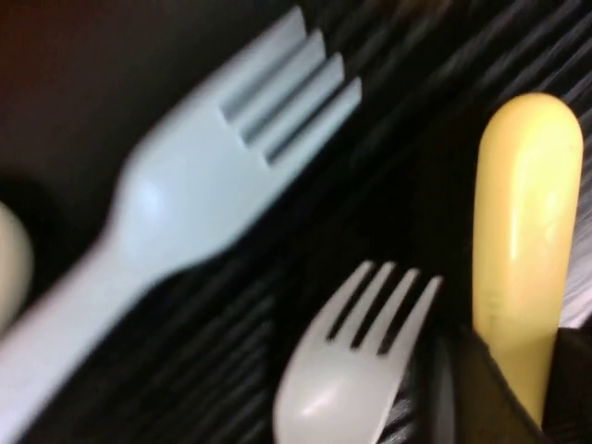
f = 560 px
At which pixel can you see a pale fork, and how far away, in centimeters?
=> <347, 379>, 13 centimeters
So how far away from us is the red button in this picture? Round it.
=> not in this picture
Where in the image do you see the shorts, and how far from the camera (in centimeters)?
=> shorts not visible
